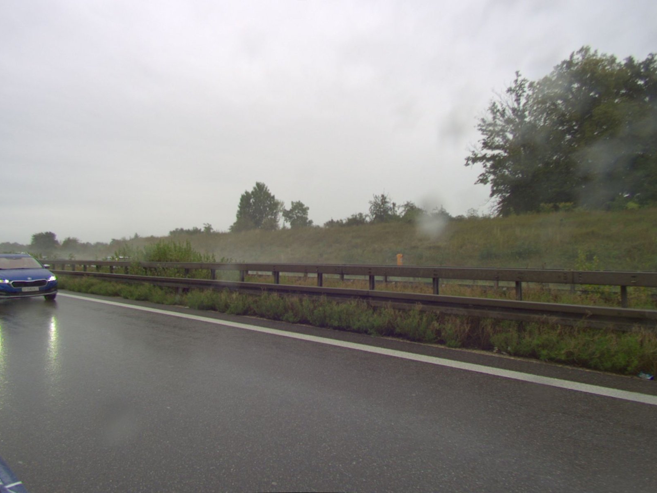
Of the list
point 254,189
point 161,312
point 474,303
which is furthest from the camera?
point 254,189

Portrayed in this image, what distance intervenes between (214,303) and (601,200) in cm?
4364

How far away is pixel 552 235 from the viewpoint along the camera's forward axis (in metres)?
30.9

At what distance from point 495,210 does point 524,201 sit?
3.79 m

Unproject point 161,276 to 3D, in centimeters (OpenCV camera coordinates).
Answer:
(-523, 91, 1252)

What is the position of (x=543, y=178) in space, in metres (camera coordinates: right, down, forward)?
(21.67, -6.72, 42.84)

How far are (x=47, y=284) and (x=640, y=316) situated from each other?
1475cm

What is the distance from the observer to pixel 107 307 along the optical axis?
11.1 meters

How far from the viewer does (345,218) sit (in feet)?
163

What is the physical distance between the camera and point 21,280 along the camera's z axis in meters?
11.9

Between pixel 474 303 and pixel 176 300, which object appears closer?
pixel 474 303

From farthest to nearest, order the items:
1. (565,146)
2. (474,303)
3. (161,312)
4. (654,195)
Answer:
1. (565,146)
2. (654,195)
3. (161,312)
4. (474,303)

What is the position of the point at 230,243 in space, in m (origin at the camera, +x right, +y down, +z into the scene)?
(-13.73, -0.34, 56.37)

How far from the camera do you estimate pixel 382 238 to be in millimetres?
40915

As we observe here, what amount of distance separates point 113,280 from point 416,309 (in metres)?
12.0

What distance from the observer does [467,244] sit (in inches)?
1322

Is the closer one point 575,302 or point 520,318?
point 520,318

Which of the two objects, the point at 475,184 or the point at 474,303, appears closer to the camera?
the point at 474,303

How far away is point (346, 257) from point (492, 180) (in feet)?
60.3

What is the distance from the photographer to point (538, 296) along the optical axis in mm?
7186

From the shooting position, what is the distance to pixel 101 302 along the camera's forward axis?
1233cm

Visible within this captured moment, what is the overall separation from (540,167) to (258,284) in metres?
39.8

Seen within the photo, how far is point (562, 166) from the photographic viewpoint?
153 feet
